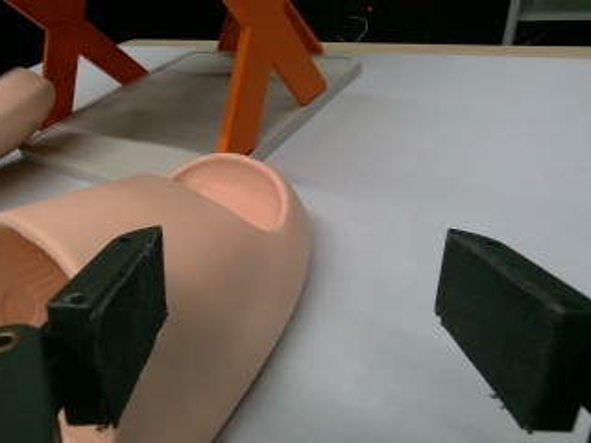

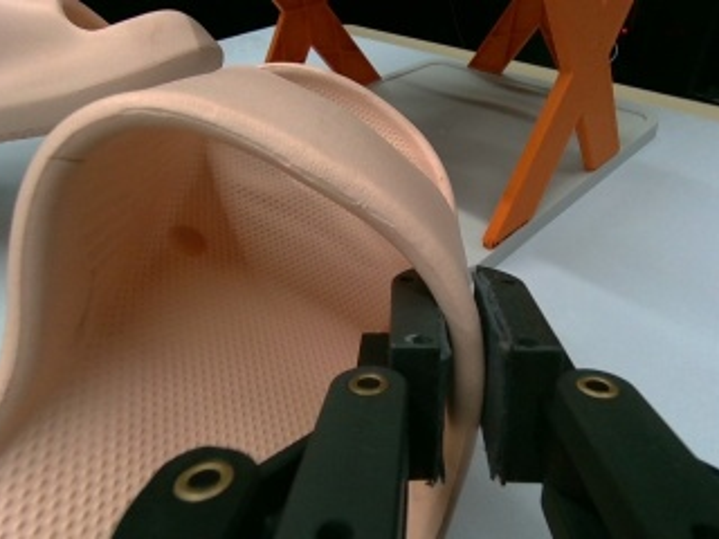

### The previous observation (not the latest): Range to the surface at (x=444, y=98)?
331 mm

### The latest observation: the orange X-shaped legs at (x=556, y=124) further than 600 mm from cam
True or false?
false

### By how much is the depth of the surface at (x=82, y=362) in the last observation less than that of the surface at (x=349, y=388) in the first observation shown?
37 mm

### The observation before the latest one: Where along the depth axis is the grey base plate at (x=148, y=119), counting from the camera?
359 mm

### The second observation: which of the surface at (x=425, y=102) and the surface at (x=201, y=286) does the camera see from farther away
the surface at (x=425, y=102)

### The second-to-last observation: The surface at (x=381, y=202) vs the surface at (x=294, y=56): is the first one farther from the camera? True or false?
false

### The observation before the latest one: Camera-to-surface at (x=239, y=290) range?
146 mm

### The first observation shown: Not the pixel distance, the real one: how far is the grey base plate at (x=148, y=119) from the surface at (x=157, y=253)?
307 mm

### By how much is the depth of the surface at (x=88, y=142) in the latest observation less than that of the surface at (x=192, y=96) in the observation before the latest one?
298 mm

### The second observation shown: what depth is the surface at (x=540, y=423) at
72 mm

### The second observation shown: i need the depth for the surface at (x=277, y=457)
65 mm

